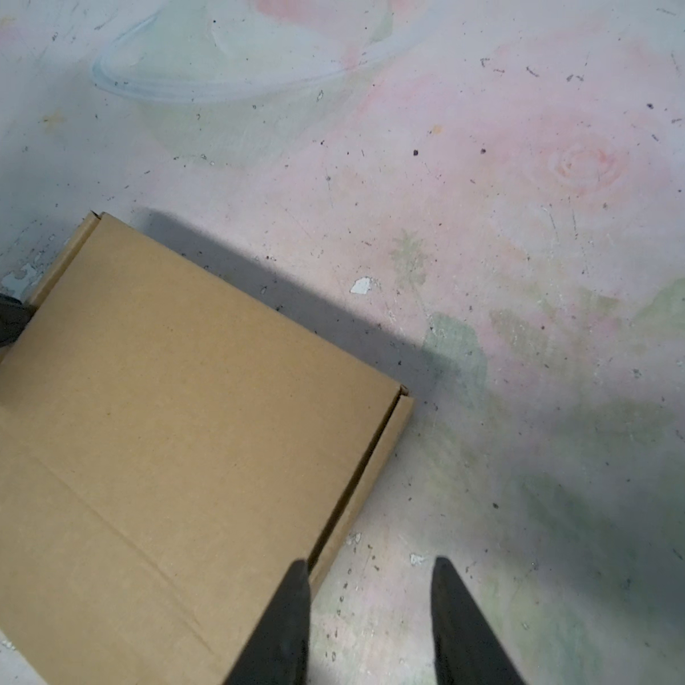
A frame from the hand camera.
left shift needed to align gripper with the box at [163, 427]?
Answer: yes
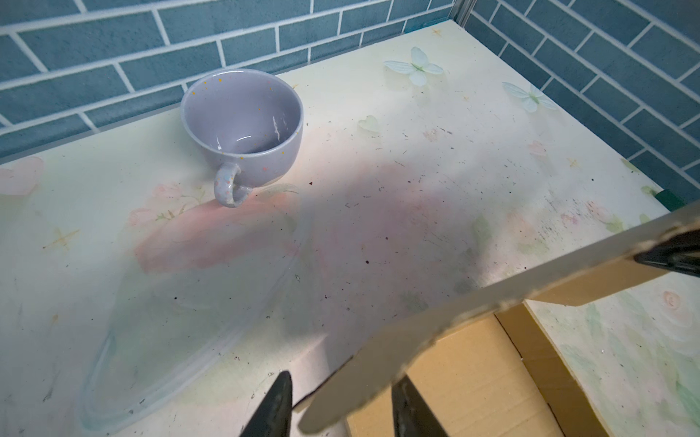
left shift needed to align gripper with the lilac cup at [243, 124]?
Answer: yes
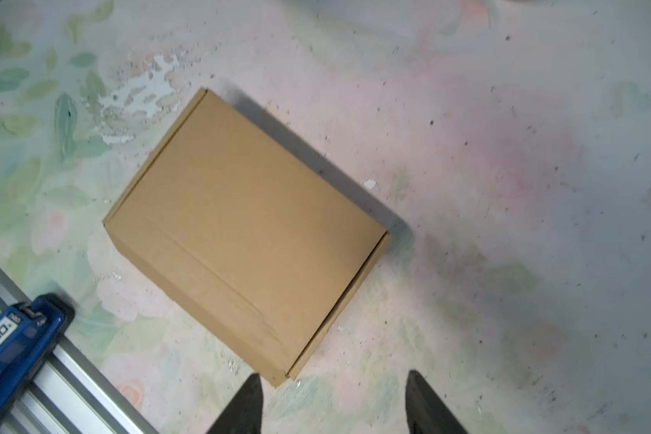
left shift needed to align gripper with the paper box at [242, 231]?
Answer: yes
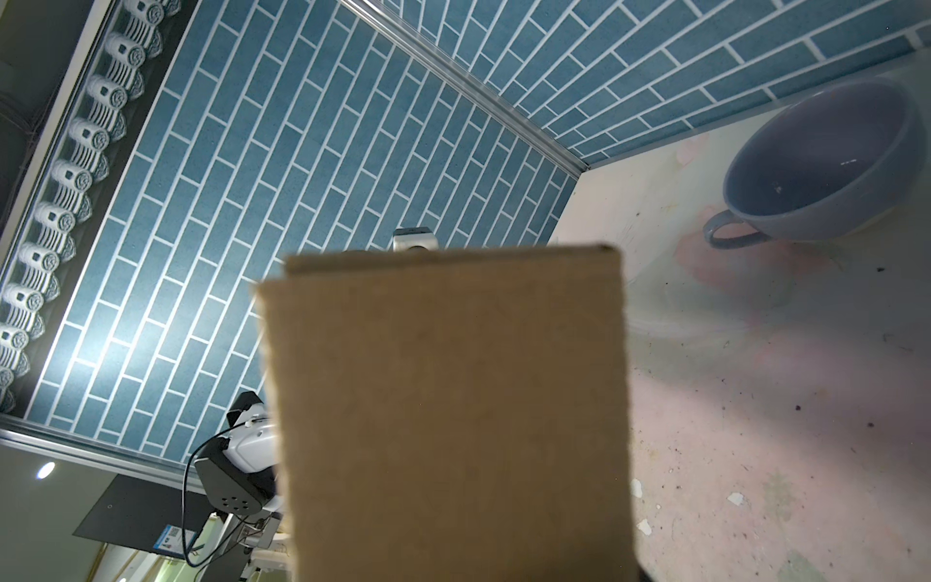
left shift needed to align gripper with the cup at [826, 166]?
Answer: no
